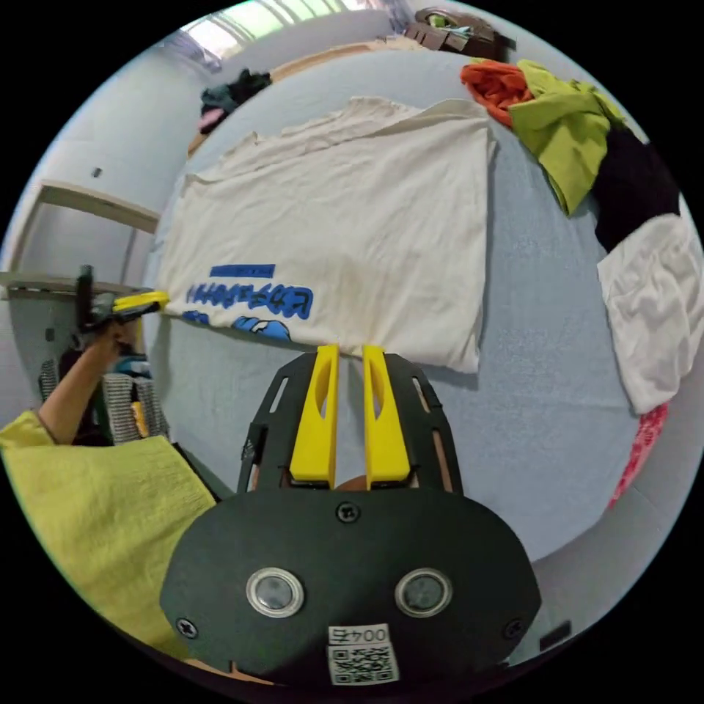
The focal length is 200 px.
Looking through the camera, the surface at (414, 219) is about 18 cm away.
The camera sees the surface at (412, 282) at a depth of 18 cm.
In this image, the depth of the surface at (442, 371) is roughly 18 cm.
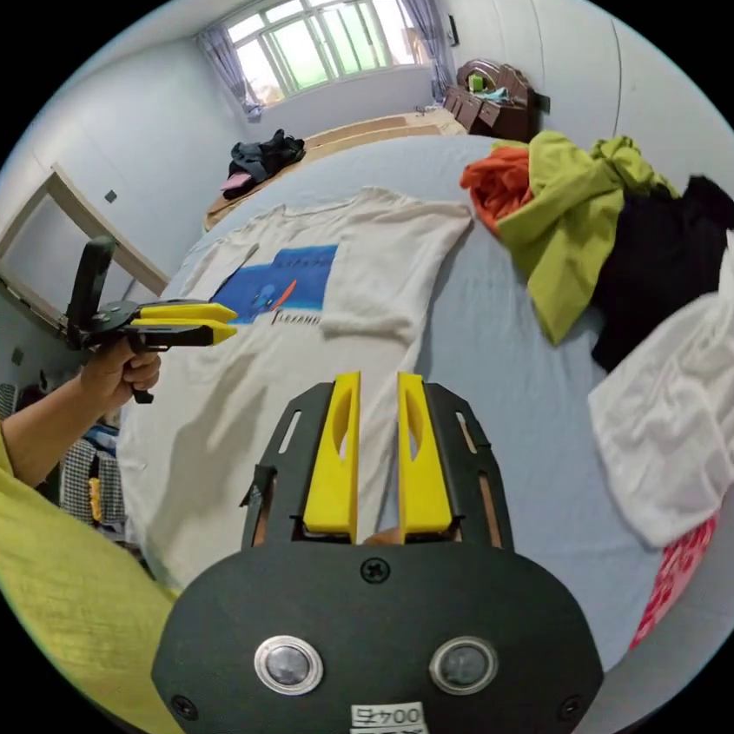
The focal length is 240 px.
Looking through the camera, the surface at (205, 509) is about 25 cm away.
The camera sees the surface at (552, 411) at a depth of 20 cm.
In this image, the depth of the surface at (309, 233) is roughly 43 cm.
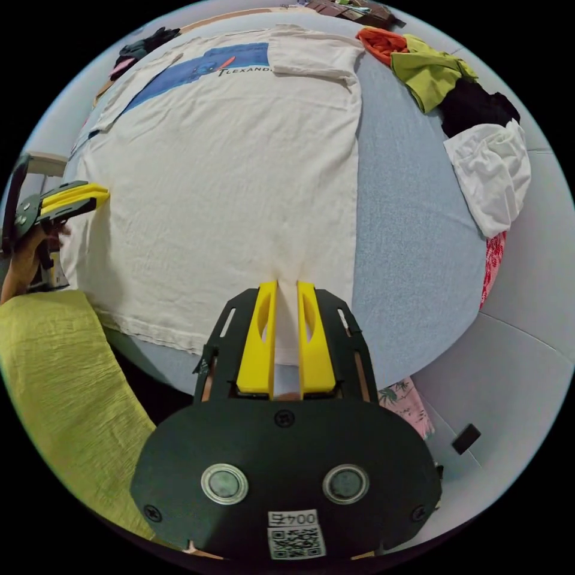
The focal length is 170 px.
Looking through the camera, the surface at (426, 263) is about 20 cm away.
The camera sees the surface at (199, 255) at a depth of 18 cm.
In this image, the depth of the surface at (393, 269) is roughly 20 cm.
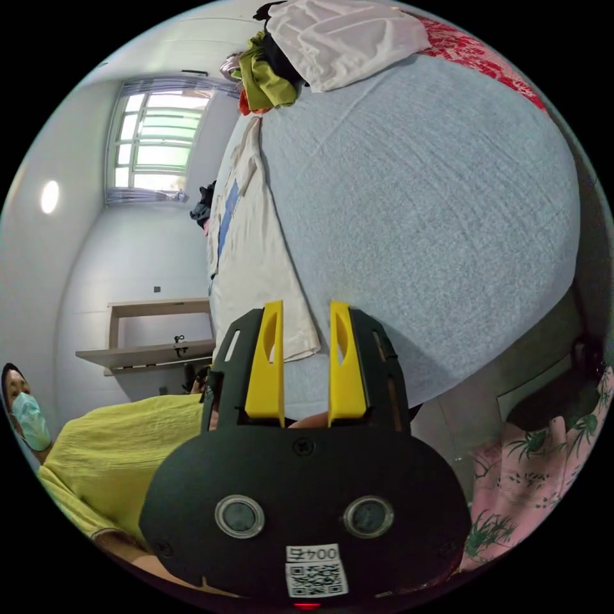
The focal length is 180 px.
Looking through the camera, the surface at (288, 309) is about 25 cm away.
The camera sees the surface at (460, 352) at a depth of 9 cm.
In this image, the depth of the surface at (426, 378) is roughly 11 cm.
